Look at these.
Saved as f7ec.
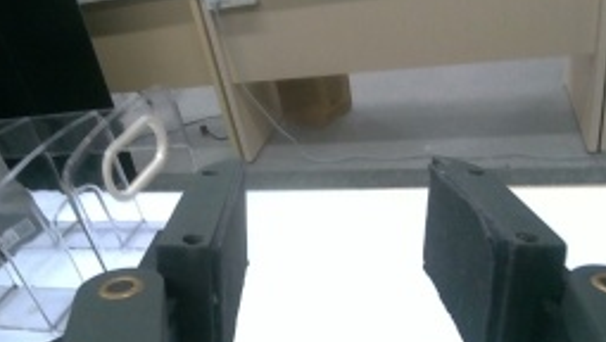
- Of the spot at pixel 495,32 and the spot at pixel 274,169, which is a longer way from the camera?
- The spot at pixel 274,169.
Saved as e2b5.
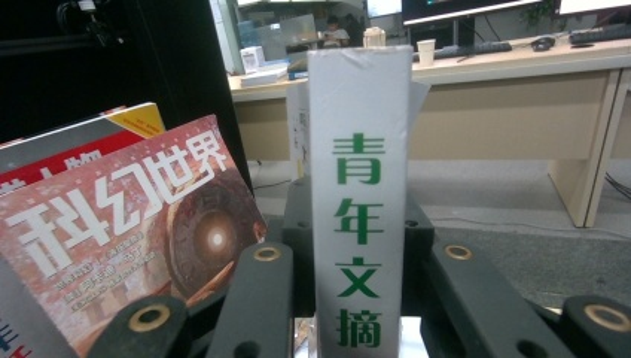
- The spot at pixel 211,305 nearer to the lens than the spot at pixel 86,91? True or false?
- True.
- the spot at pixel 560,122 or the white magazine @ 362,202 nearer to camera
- The white magazine @ 362,202.
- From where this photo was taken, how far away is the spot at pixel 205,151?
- Roughly 0.30 m.
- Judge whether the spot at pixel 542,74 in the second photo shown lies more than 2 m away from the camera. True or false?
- False.
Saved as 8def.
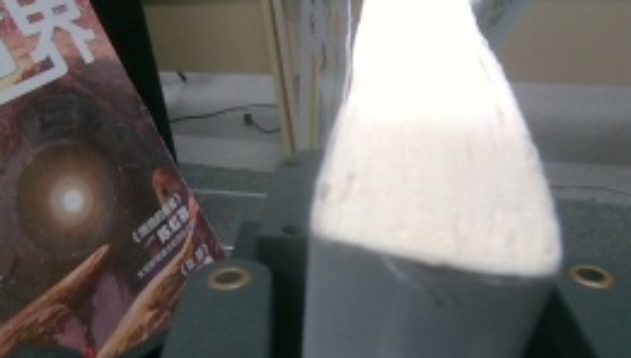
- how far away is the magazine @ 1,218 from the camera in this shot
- Roughly 0.21 m.
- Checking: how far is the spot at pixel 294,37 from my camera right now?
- Roughly 1.54 m.
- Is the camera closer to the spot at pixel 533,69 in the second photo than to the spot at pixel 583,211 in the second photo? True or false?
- True.
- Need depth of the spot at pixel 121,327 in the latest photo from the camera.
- Roughly 0.25 m.
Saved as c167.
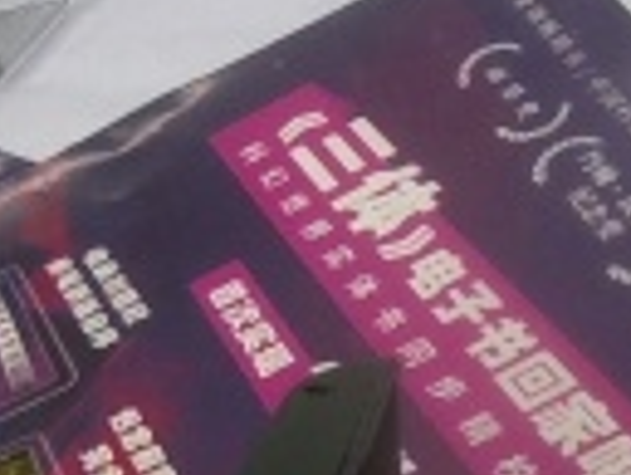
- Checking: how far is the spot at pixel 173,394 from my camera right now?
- Roughly 0.18 m.
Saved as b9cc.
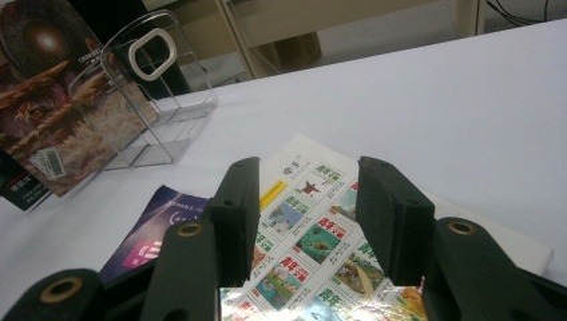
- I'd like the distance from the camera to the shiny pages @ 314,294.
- Roughly 0.16 m.
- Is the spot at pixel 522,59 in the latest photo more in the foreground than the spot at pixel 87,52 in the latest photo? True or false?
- True.
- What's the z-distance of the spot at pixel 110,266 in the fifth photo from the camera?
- Roughly 0.25 m.
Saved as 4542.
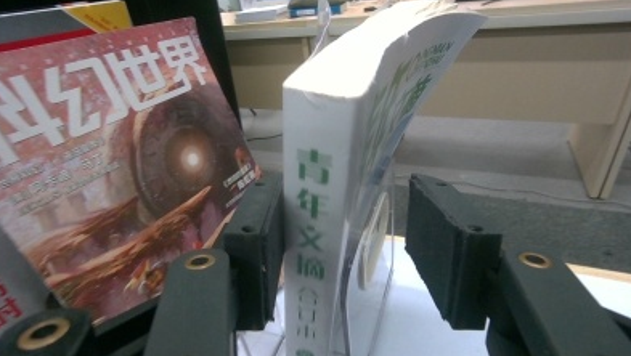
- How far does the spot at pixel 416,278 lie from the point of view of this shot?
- Roughly 0.35 m.
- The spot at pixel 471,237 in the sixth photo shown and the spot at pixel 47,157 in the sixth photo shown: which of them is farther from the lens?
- The spot at pixel 47,157 in the sixth photo shown.
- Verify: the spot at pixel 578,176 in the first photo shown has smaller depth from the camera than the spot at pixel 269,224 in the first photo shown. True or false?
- False.
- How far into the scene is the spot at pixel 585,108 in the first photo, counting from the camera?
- Roughly 1.62 m.
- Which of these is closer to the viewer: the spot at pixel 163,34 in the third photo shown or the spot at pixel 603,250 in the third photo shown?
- The spot at pixel 603,250 in the third photo shown.
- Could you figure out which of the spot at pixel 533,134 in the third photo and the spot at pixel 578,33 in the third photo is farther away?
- The spot at pixel 533,134 in the third photo.
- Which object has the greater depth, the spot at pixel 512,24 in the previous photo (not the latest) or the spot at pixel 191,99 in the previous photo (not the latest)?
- The spot at pixel 512,24 in the previous photo (not the latest).
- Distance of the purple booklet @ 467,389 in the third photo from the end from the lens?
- Roughly 0.15 m.
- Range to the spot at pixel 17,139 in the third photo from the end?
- Roughly 0.35 m.
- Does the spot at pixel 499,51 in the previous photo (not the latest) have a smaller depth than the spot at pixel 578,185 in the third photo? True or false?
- True.
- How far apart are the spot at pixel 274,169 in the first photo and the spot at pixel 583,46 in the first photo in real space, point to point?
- Roughly 1.06 m.
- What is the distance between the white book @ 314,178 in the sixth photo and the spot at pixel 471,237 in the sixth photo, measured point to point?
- Roughly 0.03 m.
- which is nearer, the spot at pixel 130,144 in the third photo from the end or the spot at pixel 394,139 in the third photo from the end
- The spot at pixel 394,139 in the third photo from the end.
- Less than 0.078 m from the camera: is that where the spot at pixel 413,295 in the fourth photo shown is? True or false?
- False.
